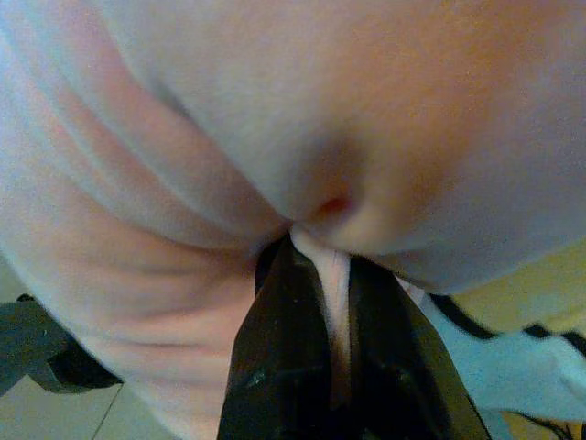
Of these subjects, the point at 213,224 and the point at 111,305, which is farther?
the point at 111,305

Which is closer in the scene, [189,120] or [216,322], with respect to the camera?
[189,120]

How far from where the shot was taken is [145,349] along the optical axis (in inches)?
4.07

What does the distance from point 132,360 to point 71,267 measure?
0.108 ft

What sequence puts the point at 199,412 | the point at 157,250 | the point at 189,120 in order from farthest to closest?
the point at 199,412
the point at 157,250
the point at 189,120

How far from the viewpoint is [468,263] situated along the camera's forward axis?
0.227 feet

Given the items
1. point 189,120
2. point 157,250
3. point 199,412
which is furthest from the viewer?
point 199,412

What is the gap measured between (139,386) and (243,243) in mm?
63

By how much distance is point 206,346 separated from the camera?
10.2cm

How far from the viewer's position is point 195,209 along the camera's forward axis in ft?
0.226

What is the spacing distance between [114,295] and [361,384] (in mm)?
66

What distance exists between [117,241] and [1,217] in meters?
0.030

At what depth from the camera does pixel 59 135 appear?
0.070m

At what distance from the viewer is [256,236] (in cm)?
8.0

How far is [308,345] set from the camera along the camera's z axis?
0.061 meters

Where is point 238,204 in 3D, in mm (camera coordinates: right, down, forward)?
(-10, -2, 68)

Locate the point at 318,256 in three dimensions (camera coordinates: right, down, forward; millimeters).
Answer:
(5, 7, 72)

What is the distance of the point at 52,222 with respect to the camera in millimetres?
85

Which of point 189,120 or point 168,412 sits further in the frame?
point 168,412

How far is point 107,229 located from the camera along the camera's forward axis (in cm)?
8.2

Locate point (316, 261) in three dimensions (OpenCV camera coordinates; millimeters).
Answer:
(5, 9, 72)

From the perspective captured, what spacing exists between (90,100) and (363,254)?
0.055 meters
